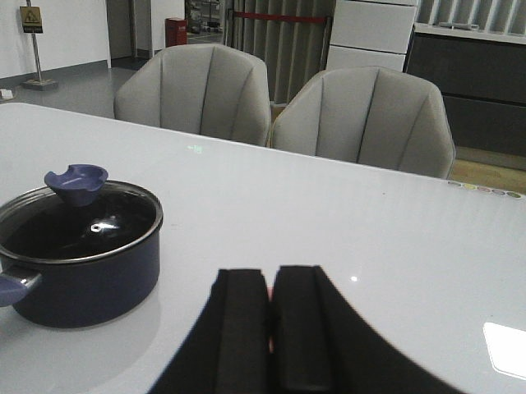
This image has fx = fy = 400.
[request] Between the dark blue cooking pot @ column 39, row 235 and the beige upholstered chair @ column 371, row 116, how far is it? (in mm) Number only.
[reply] 912
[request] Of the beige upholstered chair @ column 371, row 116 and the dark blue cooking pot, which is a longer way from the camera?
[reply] beige upholstered chair
